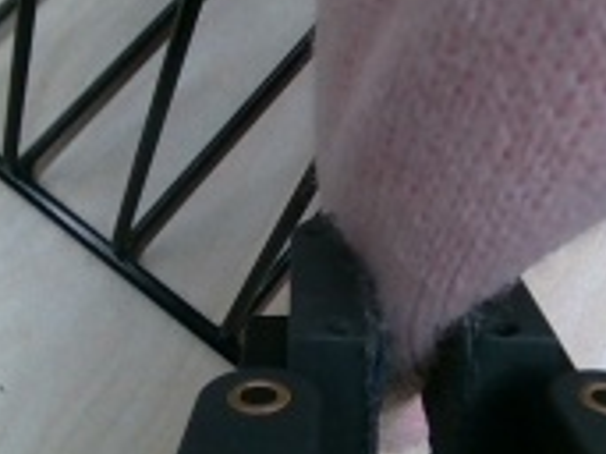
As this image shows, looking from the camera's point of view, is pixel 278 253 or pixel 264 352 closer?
pixel 264 352

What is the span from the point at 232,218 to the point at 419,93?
0.116 m

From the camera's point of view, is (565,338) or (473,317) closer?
(473,317)

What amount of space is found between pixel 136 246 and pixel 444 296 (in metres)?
0.110

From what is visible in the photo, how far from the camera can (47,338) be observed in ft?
0.576

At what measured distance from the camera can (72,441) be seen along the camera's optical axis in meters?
0.170

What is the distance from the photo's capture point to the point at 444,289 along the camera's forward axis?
0.084 meters

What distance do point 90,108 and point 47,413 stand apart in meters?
0.074

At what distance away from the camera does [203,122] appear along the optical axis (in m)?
0.193

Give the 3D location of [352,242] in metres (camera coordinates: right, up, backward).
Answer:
(0.006, -0.002, -0.093)

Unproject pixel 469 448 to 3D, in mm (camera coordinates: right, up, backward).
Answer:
(18, -23, -80)

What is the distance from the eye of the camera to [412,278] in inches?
3.40

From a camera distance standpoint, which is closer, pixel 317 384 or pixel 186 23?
pixel 317 384

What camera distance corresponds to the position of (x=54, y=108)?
19.1 centimetres

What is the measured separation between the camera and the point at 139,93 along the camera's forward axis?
0.194 metres

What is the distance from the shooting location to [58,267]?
0.180 m

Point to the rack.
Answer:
(47, 69)

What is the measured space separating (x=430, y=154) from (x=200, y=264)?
0.370 ft
